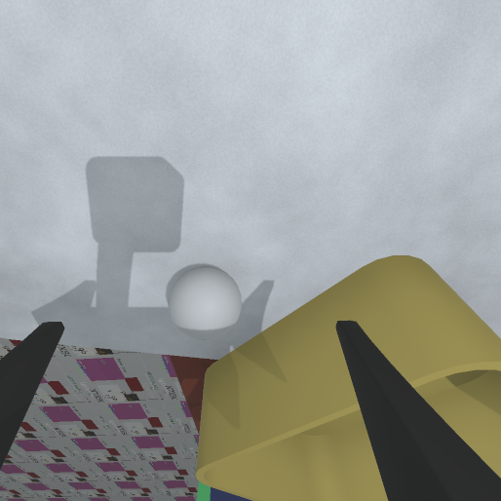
Question: Which side of the fingers is the bin at (318, 389) on, and how far over? Answer in a sentence.
Answer: The sideways correction needed to align the end effector with the bin at (318, 389) is 5.4 cm right.

Question: how far do I still have to push forward to be even with the spot at (249, 75)
Answer in a sentence.
Answer: The gripper's remaining advance to be level with the spot at (249, 75) is 6.6 cm.

Question: how far to the spot at (404, 244) from the fingertips
Answer in a sentence.
Answer: From the fingertips, the distance to the spot at (404, 244) comes to 12.5 cm.

Question: What's the sideways correction so the jaws line up with the spot at (249, 75)? Answer in a sentence.
Answer: With respect to the gripper tips, the lateral displacement of the spot at (249, 75) is 1.7 cm right.

Question: What's the distance between the gripper's fingertips and the spot at (0, 333)? Answer in a sentence.
Answer: The spot at (0, 333) is located 19.2 cm from the end effector's fingertips.

